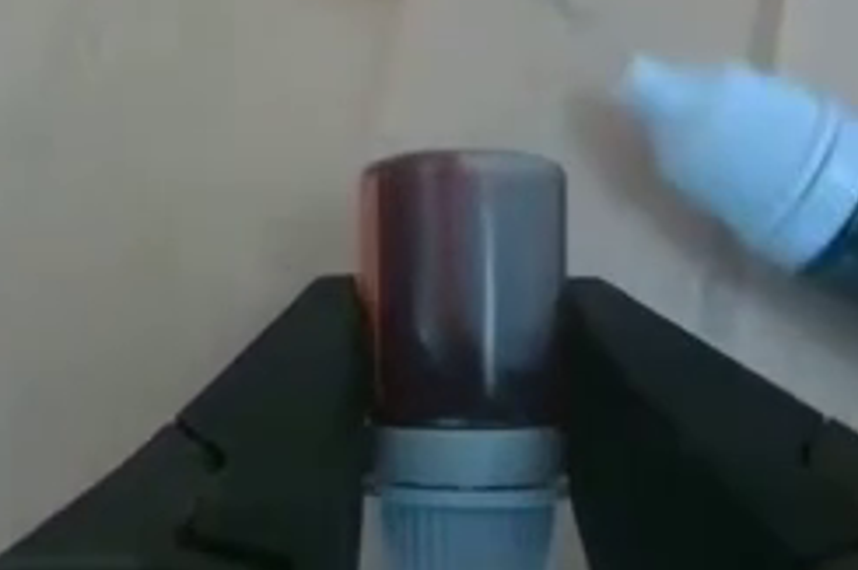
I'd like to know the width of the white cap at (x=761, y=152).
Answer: 16 millimetres
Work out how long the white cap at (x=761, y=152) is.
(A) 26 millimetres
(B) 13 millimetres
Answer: A
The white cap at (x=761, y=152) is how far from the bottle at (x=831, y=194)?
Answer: 8 millimetres
